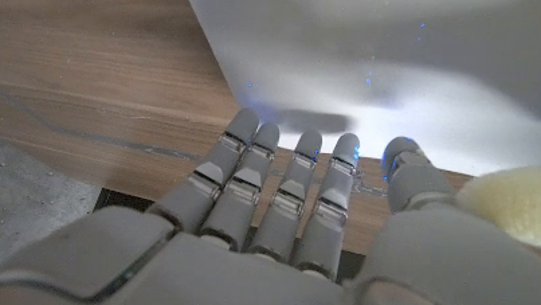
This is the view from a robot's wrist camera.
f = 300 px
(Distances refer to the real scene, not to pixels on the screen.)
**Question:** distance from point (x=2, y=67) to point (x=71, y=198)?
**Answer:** 496 millimeters

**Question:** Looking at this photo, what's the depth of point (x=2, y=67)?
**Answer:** 314 millimeters

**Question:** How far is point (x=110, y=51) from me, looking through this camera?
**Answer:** 231 millimeters

